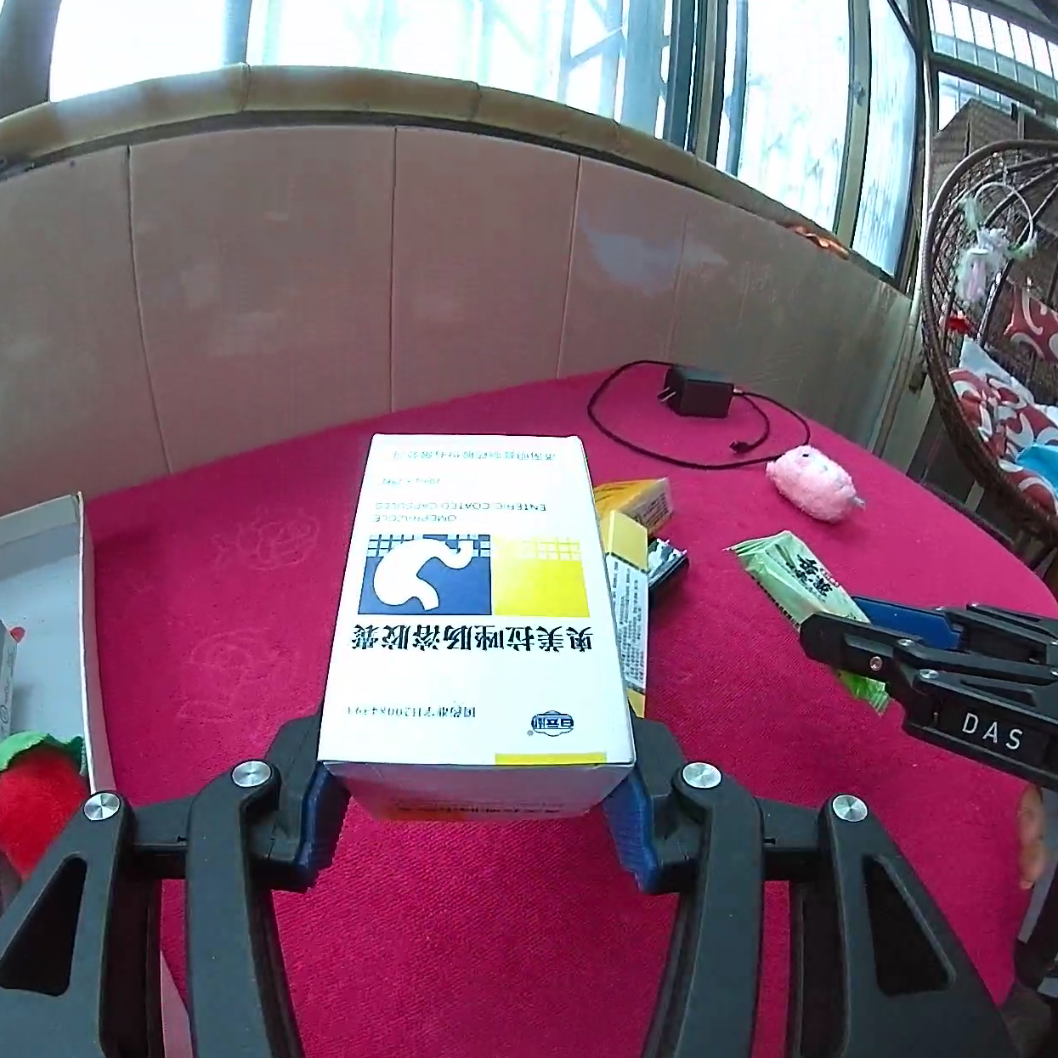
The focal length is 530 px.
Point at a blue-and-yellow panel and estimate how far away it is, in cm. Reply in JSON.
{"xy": [477, 580], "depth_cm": 9.5}
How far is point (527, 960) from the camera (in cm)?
13.6
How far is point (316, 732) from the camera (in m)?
0.091
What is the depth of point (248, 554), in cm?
28.7
